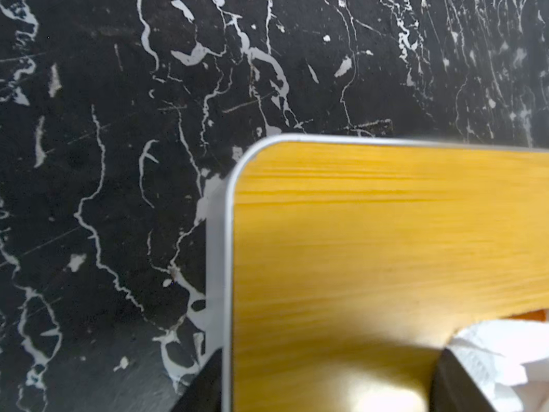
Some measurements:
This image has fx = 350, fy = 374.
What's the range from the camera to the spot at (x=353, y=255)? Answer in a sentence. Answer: Along the camera's viewing axis, the spot at (x=353, y=255) is 8.2 cm out.
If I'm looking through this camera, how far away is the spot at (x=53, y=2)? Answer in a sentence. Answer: The spot at (x=53, y=2) is at a depth of 14.8 cm.
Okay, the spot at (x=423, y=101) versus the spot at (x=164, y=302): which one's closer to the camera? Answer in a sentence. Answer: Out of the spot at (x=423, y=101) and the spot at (x=164, y=302), closest to the camera is the spot at (x=164, y=302).
